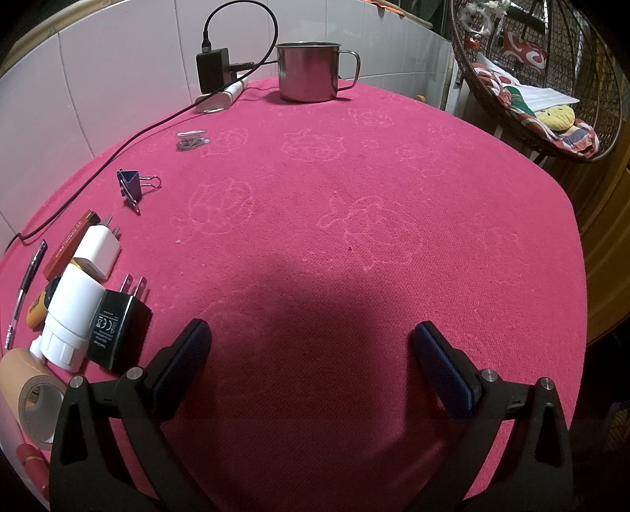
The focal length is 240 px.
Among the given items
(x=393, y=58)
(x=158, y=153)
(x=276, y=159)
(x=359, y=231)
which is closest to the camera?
(x=359, y=231)

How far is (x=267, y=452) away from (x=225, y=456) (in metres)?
0.020

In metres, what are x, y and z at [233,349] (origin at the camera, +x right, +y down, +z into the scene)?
(-0.037, 0.044, 0.106)

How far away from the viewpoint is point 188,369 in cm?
8.0

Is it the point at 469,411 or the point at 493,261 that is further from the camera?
the point at 493,261

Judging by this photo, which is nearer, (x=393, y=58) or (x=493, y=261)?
(x=493, y=261)

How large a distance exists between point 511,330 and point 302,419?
0.433ft

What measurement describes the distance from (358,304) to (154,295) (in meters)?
0.115

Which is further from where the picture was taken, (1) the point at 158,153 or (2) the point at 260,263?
(1) the point at 158,153

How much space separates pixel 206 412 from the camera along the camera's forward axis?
86mm

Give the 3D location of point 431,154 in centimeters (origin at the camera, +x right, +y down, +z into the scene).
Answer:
(12.5, -10.8, 21.6)

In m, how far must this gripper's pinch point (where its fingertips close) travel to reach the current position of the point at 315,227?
0.058

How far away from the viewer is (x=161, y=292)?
4.74 inches

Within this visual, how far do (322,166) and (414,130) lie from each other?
15.2cm

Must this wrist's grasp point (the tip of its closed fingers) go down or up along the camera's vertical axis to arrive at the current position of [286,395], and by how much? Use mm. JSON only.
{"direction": "down", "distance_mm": 26}

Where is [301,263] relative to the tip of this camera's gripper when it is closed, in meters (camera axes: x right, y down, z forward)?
(-0.005, -0.031, 0.005)

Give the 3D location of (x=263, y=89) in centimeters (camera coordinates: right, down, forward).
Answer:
(-8.5, -29.6, 34.9)

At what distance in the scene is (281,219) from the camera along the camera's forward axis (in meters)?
0.155

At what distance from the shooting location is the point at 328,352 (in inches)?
4.19

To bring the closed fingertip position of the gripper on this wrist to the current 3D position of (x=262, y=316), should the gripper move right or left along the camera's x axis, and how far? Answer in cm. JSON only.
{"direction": "left", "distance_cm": 2.4}

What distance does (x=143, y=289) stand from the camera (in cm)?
11.7

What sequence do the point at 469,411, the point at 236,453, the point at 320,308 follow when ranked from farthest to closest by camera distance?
the point at 320,308, the point at 236,453, the point at 469,411

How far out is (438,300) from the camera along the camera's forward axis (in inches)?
4.81

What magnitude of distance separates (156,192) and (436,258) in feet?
0.734

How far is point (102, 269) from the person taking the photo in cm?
11.8

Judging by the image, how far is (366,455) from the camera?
0.077 metres
